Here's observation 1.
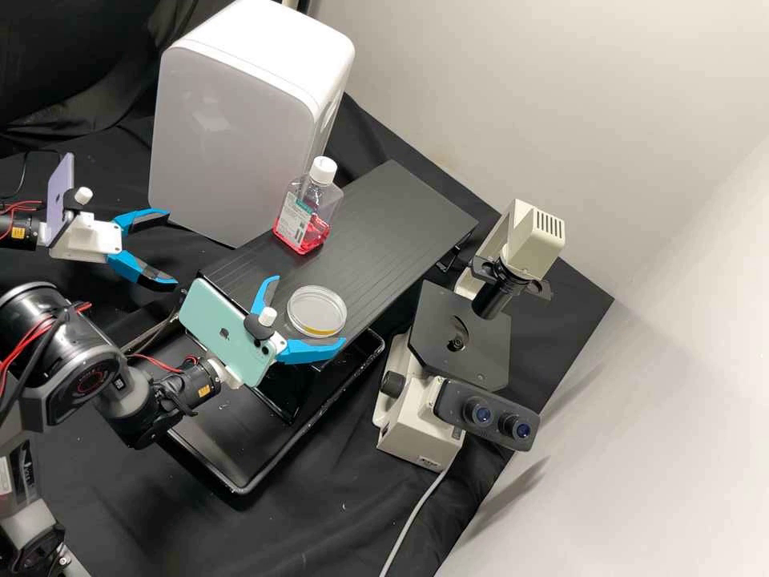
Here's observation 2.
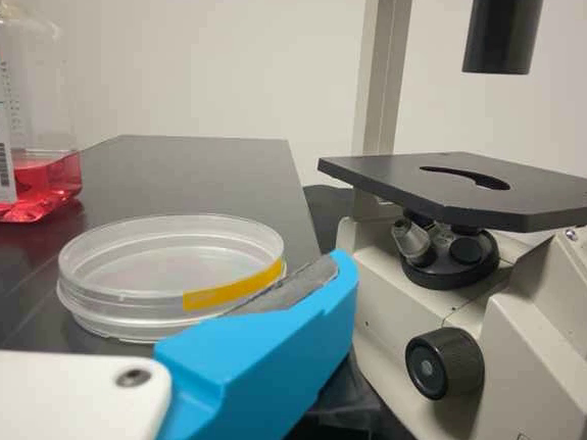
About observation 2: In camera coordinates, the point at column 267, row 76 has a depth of 1111 mm.
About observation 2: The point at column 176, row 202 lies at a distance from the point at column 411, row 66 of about 923 mm.
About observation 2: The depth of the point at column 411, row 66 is 1094 mm.
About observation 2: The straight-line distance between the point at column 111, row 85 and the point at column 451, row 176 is 1011 mm.
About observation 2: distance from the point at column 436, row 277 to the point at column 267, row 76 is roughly 880 mm
